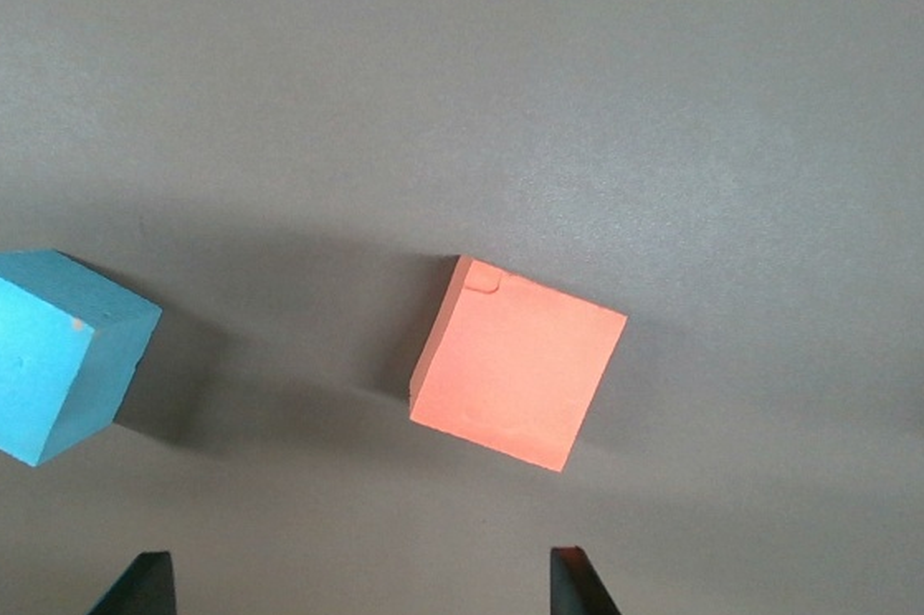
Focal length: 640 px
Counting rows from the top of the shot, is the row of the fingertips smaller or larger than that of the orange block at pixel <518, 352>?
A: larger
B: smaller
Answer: A
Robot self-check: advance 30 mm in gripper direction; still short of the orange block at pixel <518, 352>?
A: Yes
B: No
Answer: A
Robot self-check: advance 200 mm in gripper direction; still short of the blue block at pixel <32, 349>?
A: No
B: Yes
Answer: A
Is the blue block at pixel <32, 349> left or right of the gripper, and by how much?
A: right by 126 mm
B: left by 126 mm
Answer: B
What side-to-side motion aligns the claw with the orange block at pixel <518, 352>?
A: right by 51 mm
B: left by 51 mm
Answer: A
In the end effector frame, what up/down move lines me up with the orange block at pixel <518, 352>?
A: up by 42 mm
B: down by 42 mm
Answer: A
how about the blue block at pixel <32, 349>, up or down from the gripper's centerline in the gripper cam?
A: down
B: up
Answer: B
